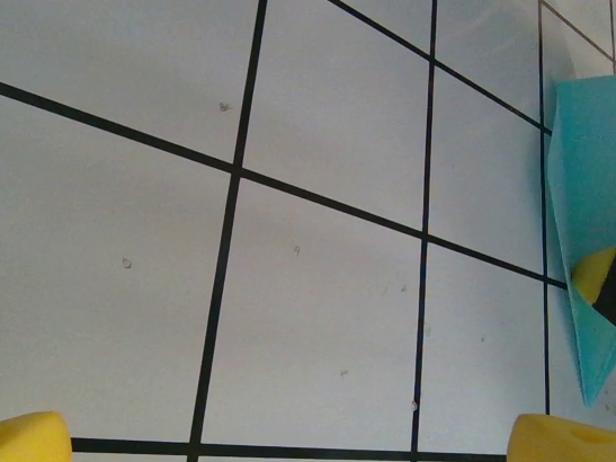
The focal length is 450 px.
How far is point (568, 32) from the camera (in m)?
0.320
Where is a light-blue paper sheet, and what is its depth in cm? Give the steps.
Position in the image: (595, 160)
Edge pixels: (595, 78), (595, 400)
Apparent size = 400 - 78 = 322 px
True size ≈ 20.0 cm
Depth = focal length × true size / apparent size = 450 × 20.0 / 322 = 28.0 cm
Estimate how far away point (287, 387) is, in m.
0.166
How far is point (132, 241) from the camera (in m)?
0.146
